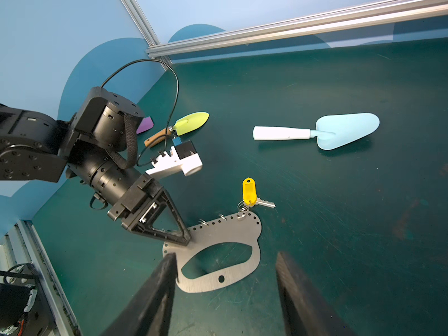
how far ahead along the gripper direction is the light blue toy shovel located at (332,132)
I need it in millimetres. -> 241 millimetres
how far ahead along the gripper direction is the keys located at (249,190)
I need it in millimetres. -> 199 millimetres
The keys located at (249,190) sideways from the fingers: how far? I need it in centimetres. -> 4.7 centimetres to the right
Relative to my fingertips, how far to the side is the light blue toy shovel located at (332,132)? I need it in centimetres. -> 18.9 centimetres to the right
